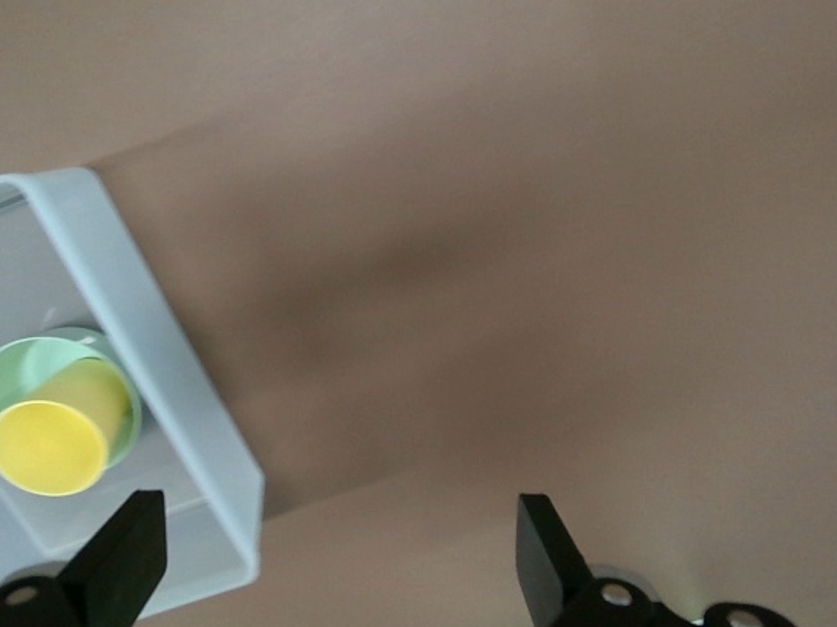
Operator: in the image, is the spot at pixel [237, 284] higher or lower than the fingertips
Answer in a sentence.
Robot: The spot at pixel [237, 284] is higher in the image.
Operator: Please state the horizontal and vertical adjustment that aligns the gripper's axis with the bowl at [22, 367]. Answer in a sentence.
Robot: Move the gripper 10.7 inches to the left and 1.3 inches down.
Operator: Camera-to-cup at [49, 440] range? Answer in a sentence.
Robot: It's 15.1 inches away.
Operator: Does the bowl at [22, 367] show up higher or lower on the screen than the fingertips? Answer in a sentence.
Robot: In the picture, the bowl at [22, 367] appears higher than the fingertips.
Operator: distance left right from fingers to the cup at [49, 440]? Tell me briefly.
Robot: Looks like 8.1 inches to the left.
